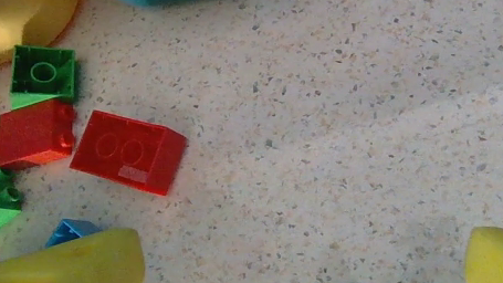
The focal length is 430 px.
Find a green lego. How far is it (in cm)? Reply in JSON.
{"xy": [44, 72], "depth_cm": 25.3}
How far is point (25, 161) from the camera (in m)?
0.243
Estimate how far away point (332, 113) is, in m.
0.214
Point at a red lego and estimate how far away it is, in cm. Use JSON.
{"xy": [127, 149], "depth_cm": 21.2}
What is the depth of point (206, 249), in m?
0.207
